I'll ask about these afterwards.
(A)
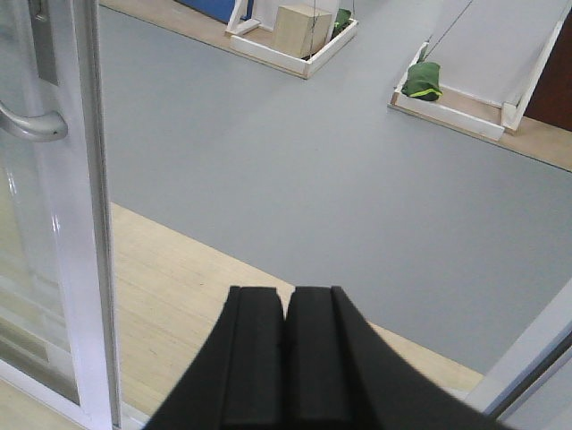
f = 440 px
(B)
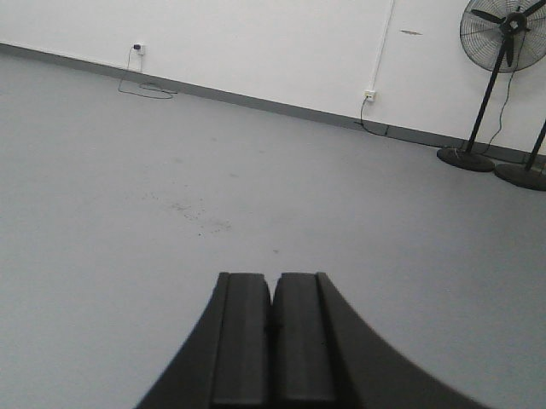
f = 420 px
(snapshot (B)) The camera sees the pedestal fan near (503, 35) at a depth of 2.82m.
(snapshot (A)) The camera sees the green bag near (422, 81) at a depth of 2.48m.
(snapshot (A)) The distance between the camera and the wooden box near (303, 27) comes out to 2.56m.
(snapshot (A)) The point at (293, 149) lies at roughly 2.00m from the camera.
